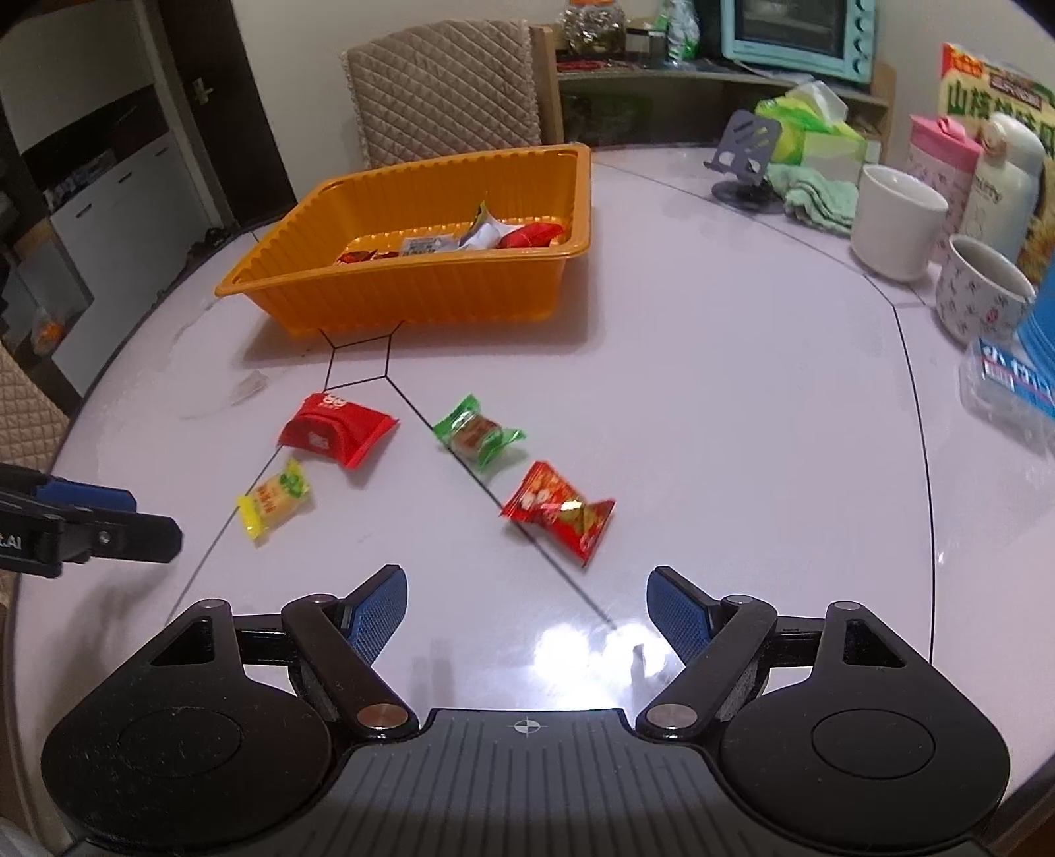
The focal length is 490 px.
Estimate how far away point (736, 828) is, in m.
0.036
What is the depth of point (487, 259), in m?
0.266
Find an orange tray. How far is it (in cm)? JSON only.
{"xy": [422, 291], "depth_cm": 30.9}
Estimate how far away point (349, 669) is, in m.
0.068
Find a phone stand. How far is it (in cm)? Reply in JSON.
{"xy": [742, 159], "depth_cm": 38.5}
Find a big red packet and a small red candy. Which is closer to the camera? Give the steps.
Big red packet: pixel (340, 429), depth: about 25.5 cm
Small red candy: pixel (561, 511), depth: about 21.4 cm
Comparison: 21.4 < 25.5
Closer to the camera: small red candy
